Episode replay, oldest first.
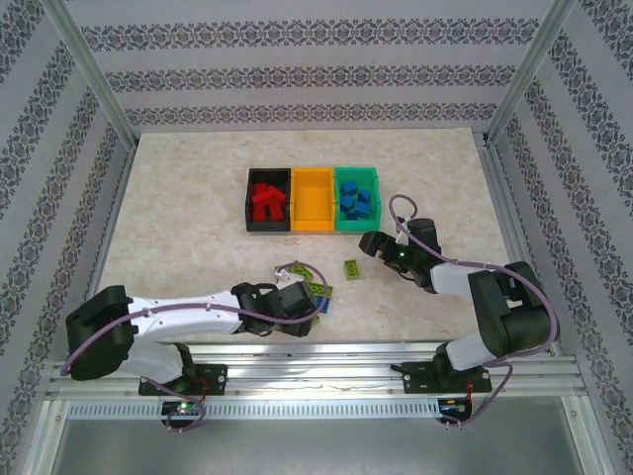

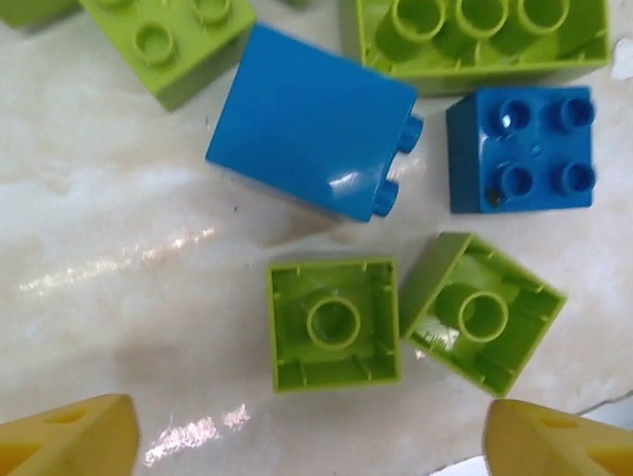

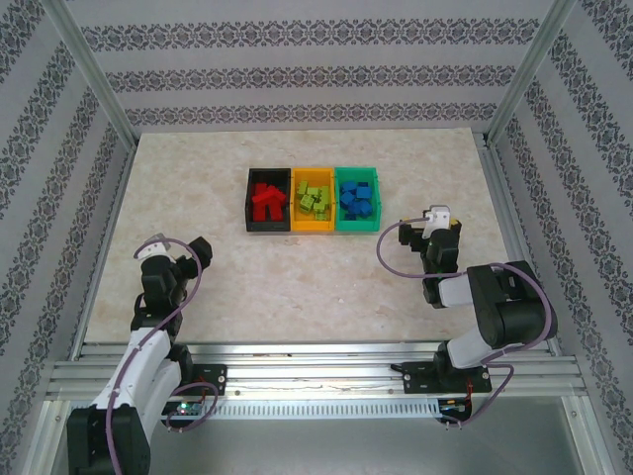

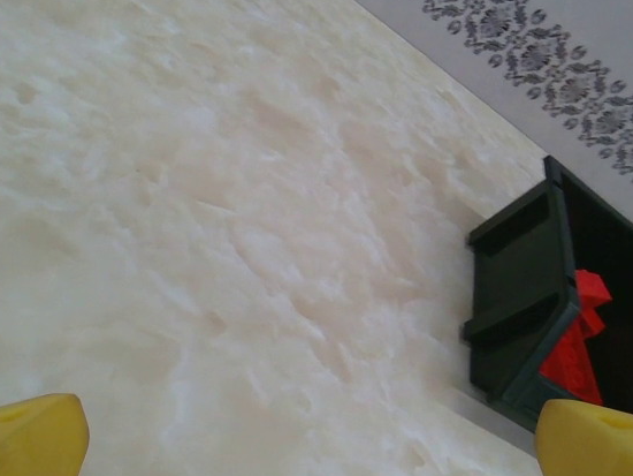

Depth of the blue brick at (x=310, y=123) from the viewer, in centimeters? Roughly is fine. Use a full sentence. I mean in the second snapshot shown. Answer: The blue brick at (x=310, y=123) appears at a camera distance of 10 cm.
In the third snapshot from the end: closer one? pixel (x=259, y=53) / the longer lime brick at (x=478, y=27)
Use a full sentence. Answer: Between pixel (x=259, y=53) and the longer lime brick at (x=478, y=27), the one that comes first in depth is pixel (x=259, y=53).
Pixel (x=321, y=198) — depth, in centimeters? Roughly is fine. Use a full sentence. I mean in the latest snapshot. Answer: The distance from the camera to pixel (x=321, y=198) is 30 cm.
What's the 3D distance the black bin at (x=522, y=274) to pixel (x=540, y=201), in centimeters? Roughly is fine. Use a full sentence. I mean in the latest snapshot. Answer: The Euclidean distance from the black bin at (x=522, y=274) to pixel (x=540, y=201) measures 6 cm.
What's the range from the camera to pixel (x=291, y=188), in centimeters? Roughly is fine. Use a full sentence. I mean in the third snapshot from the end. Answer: Relative to the camera, pixel (x=291, y=188) sits at a depth of 10 cm.
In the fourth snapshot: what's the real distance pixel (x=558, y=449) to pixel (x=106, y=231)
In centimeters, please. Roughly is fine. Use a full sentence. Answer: Measured in 3D, the distance from pixel (x=558, y=449) to pixel (x=106, y=231) is 19 cm.
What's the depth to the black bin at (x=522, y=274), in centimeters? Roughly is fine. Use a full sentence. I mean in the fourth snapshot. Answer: From the look of it, the black bin at (x=522, y=274) is 28 cm from the camera.
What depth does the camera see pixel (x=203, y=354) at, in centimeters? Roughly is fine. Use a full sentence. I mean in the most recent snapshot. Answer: Seen from the camera, pixel (x=203, y=354) lies at a depth of 20 cm.
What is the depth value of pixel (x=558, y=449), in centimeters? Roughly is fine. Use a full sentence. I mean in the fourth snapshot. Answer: Pixel (x=558, y=449) lies at roughly 9 cm from the camera.
